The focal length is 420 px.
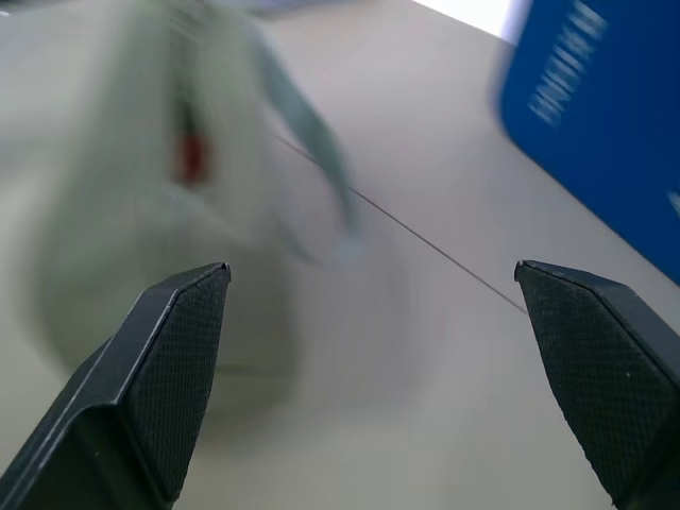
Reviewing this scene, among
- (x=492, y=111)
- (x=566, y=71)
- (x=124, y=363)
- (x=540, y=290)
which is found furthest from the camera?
(x=492, y=111)

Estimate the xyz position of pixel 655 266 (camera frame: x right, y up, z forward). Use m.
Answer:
(0.266, -0.010, 0.343)

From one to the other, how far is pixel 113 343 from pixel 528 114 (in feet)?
1.405

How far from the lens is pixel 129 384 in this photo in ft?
0.190

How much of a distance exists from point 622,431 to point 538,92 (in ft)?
1.283

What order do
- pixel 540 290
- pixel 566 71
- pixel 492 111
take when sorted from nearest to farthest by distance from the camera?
1. pixel 540 290
2. pixel 566 71
3. pixel 492 111

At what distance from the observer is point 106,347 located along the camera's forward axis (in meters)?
0.066

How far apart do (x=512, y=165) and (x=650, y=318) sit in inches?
15.64

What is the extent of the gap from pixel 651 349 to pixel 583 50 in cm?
35.7

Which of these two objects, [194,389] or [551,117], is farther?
[551,117]

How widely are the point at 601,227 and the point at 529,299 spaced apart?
1.120ft

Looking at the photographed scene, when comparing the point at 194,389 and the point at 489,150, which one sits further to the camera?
the point at 489,150

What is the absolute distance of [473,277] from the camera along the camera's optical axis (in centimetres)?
32.0

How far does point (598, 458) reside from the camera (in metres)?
0.072

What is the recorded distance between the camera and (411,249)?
33.5 centimetres

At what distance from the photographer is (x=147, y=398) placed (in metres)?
0.061

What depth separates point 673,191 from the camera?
311 millimetres

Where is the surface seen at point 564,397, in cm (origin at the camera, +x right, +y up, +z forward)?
(4.6, -2.9, 8.3)

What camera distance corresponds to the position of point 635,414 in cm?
6.3

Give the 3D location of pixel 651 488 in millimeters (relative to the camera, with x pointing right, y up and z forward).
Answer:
(46, -34, 61)

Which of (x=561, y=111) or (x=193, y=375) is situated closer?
(x=193, y=375)

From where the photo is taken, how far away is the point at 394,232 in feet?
1.131

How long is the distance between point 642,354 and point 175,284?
8.0 centimetres
